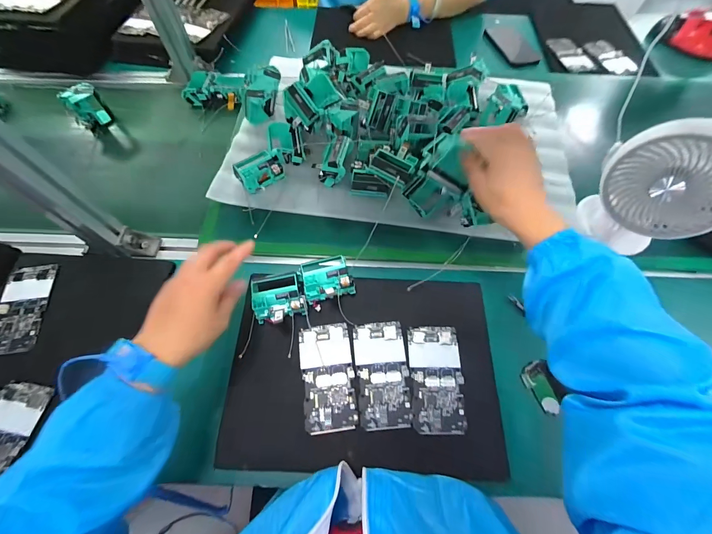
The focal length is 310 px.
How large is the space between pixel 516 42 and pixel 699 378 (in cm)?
85.9

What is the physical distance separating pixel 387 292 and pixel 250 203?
276 mm

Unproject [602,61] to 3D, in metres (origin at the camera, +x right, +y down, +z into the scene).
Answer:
(0.586, -0.488, 0.735)

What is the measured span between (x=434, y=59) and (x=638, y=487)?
846mm

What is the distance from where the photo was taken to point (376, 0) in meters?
0.730

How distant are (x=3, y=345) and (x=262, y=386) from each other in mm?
358

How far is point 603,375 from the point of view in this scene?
274 mm

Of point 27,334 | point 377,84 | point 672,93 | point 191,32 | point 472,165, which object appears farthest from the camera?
point 672,93

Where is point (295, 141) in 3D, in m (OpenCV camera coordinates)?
(-0.109, -0.224, 0.555)

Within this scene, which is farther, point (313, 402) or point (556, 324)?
point (313, 402)

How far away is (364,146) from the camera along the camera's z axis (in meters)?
0.527

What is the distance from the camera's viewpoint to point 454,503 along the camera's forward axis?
0.275 meters

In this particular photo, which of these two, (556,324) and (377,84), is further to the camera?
(377,84)

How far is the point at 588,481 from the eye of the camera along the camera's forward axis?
238mm

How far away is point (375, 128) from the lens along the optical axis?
558 millimetres

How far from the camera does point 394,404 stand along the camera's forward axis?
1.270 ft

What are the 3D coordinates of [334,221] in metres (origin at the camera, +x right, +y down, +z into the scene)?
(-0.037, -0.078, 0.537)

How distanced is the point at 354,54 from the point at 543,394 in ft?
2.273

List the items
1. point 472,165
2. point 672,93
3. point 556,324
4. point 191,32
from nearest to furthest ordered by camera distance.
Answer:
point 556,324
point 472,165
point 191,32
point 672,93

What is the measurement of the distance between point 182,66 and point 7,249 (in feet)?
1.568

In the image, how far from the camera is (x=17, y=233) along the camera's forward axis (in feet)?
1.626

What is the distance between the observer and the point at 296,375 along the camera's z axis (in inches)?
15.74

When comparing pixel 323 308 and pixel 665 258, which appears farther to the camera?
pixel 665 258
